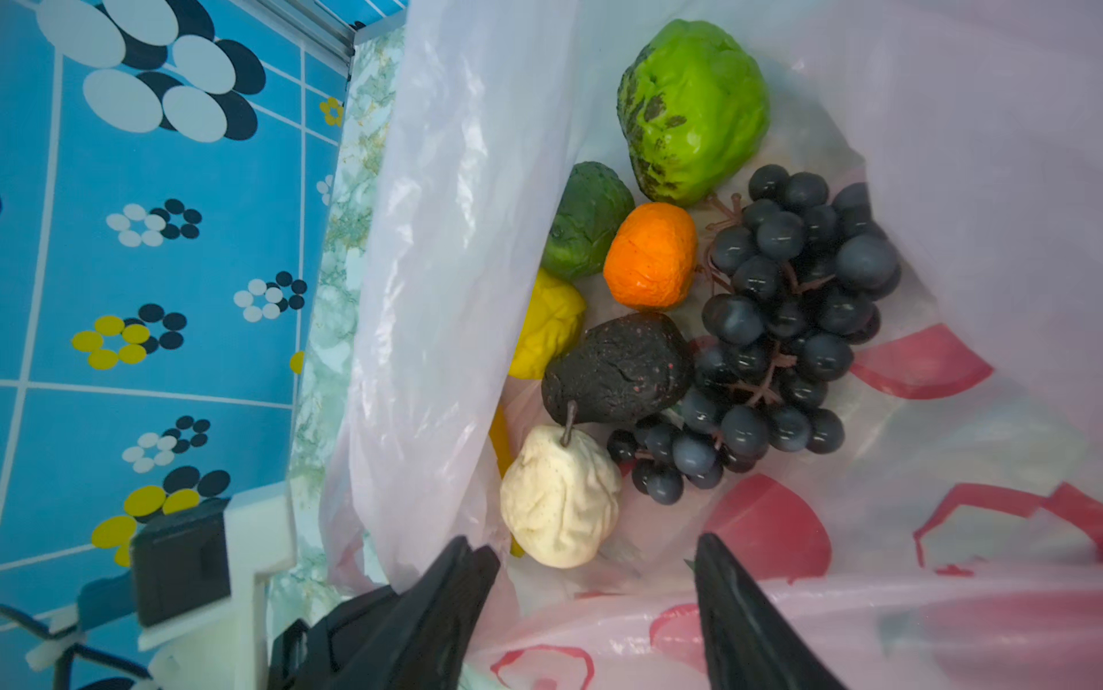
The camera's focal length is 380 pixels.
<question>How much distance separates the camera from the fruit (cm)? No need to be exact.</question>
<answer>18 cm</answer>
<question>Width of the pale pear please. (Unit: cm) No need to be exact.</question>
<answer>6 cm</answer>
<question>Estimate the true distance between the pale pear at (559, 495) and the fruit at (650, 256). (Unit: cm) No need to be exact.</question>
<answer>11 cm</answer>
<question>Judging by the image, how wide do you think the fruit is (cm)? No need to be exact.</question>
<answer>4 cm</answer>
